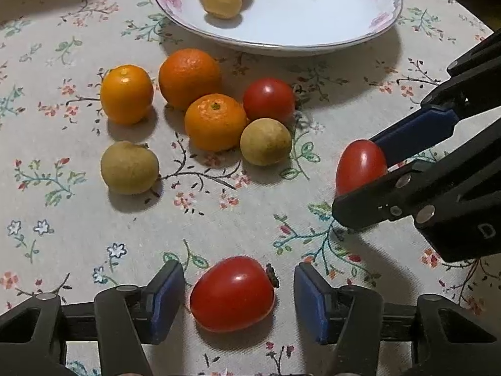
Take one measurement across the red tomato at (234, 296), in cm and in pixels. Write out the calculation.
Real span ≈ 2.9 cm
Endpoints: (217, 262), (249, 326)
Span in pixels = √((249 − 217)² + (326 − 262)²) = 72 px
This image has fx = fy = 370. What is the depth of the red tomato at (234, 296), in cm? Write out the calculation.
Distance = focal length × real span / span in pixels = 370 × 2.9 / 72 = 14.9 cm
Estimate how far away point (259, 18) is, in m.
0.252
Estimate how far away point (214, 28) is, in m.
0.242
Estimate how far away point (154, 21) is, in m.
0.265
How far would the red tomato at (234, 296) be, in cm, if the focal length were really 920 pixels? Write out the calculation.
Distance = focal length × real span / span in pixels = 920 × 2.9 / 72 = 37.1 cm
